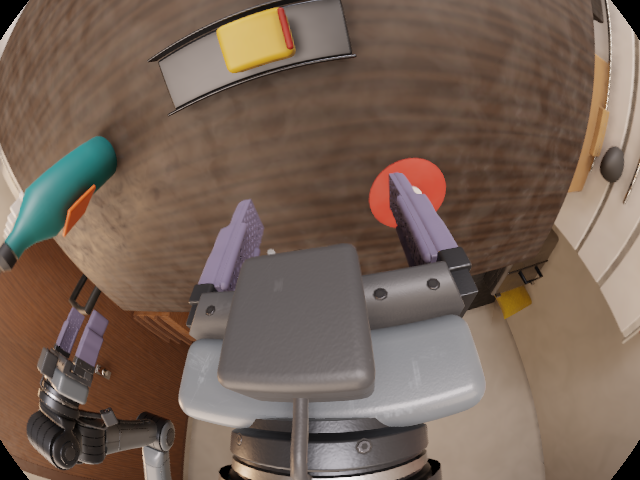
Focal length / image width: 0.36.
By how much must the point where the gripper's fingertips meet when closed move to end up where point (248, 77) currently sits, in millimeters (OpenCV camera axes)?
(-65, -119, 5)

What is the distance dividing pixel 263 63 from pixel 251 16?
4.2 centimetres

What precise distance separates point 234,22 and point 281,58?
0.164ft

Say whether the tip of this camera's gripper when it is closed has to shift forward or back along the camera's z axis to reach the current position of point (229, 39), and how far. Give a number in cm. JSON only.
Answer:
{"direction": "back", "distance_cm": 4.2}

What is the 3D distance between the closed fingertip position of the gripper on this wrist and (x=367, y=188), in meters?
0.124

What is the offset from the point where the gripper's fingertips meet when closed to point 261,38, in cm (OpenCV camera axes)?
(-4.4, -12.1, -3.9)

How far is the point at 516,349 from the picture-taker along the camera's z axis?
1.747 metres

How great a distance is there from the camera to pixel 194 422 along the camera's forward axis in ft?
6.138

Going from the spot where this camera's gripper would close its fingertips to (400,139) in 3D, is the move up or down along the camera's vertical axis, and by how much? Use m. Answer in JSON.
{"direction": "up", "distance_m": 0.082}

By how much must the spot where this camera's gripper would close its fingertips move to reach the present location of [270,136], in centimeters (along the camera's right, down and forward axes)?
(-5.2, -8.1, 5.9)

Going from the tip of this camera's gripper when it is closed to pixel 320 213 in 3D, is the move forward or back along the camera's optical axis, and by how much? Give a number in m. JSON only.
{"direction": "forward", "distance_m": 0.131}

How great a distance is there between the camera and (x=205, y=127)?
201 mm

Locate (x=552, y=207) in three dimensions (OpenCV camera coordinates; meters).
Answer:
(0.449, -0.063, 0.271)

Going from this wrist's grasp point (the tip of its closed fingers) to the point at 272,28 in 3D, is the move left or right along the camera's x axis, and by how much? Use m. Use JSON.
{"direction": "left", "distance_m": 0.036}

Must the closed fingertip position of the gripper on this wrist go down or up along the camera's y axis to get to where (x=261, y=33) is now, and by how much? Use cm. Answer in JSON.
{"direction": "up", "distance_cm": 12.4}

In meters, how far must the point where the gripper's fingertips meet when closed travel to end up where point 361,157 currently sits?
0.110

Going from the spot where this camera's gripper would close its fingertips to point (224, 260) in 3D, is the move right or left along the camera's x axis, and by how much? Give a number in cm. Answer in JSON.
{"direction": "left", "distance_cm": 5.0}

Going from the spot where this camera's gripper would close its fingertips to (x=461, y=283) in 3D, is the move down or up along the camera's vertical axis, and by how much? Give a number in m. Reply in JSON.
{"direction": "down", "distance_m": 0.043}

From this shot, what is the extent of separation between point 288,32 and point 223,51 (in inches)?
2.08

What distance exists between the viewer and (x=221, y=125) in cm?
20.2
